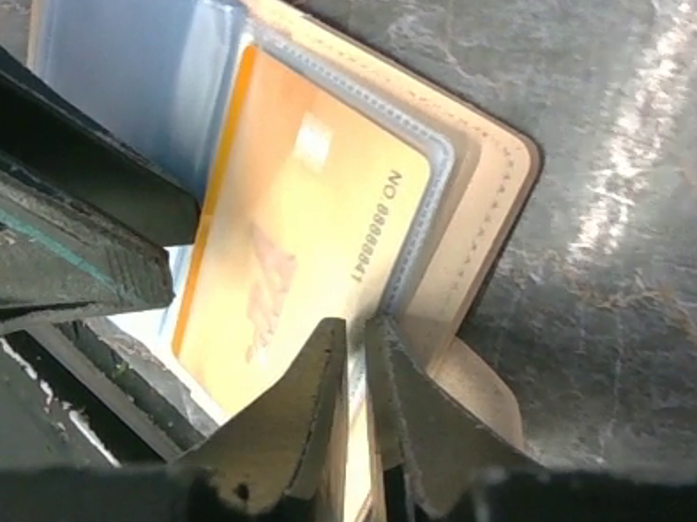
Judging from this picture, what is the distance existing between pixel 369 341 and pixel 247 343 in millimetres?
43

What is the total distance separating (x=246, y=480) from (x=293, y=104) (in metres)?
0.10

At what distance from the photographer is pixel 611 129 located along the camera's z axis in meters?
0.12

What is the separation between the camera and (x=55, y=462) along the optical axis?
0.27 metres

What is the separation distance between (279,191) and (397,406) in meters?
0.07

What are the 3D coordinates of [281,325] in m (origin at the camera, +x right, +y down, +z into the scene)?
(-0.015, 0.014, 0.167)

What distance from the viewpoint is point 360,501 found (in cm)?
16.7

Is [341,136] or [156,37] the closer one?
[341,136]

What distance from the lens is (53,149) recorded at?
171 millimetres

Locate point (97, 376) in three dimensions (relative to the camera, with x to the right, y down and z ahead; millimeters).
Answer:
(-86, 40, 263)

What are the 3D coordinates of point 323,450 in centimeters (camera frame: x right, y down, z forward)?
(-0.3, 2.1, 8.7)

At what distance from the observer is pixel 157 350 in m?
0.20

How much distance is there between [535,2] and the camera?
125mm

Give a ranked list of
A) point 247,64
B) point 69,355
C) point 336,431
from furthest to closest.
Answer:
point 69,355, point 247,64, point 336,431

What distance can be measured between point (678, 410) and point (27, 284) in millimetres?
126

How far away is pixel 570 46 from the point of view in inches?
4.80

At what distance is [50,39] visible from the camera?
215mm

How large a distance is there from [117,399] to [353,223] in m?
0.14

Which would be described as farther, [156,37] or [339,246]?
[156,37]

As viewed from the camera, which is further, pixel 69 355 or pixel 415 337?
pixel 69 355

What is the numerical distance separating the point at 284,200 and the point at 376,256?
2.6 centimetres

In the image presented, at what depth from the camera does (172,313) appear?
0.19 metres

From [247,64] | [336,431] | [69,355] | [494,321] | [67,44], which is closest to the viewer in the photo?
[336,431]
